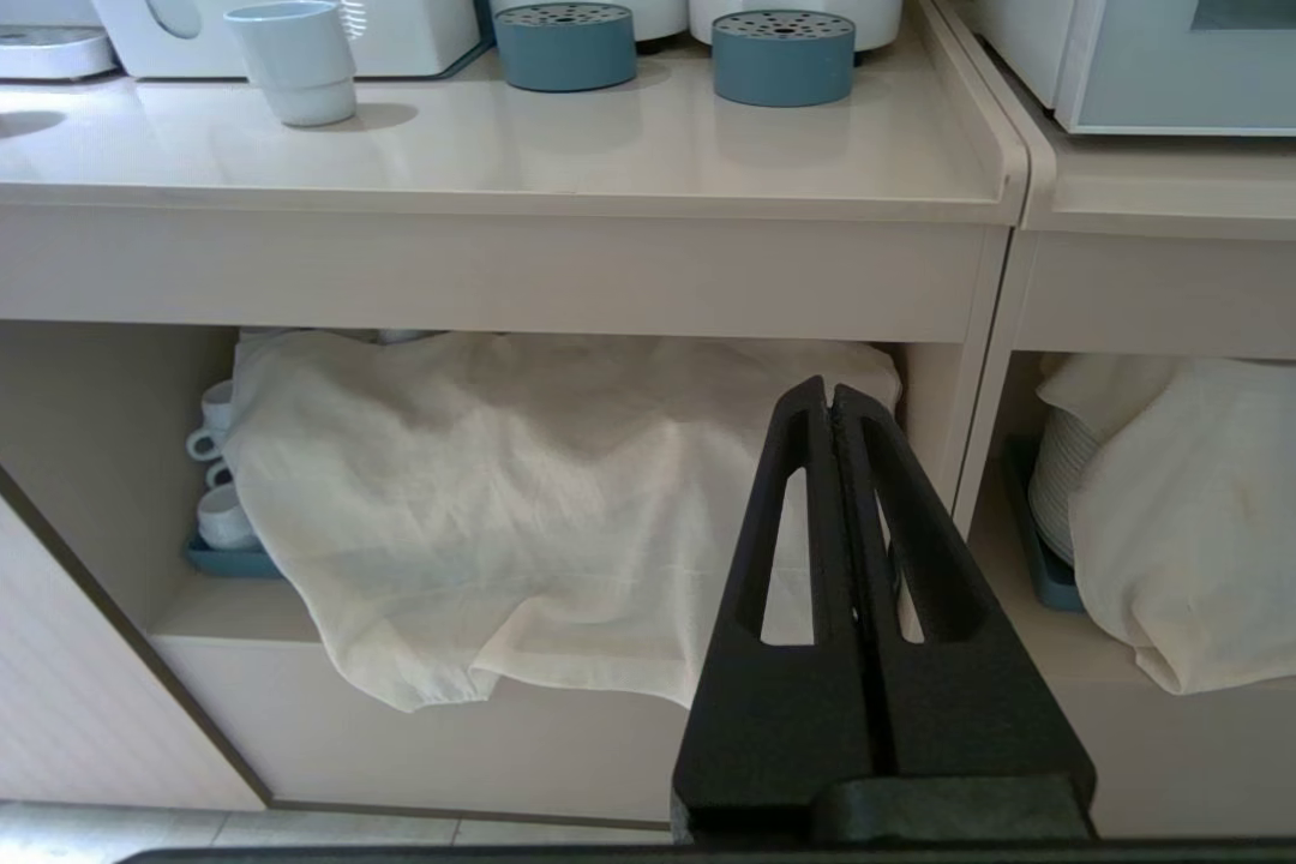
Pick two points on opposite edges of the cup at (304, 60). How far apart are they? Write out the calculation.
True size ≈ 7.2 cm
Endpoints: (249, 76), (349, 48)
Apparent size = √((349 - 249)² + (76 - 48)²) = 104 px
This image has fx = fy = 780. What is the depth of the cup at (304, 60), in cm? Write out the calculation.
Depth = focal length · true size / apparent size = 780 · 7.2 / 104 = 54.0 cm
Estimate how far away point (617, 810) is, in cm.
101.4
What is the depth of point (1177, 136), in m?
0.573
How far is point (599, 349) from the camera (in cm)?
83.5
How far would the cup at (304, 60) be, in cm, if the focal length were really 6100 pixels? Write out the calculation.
Depth = focal length · true size / apparent size = 6100 · 7.2 / 104 = 422.3 cm
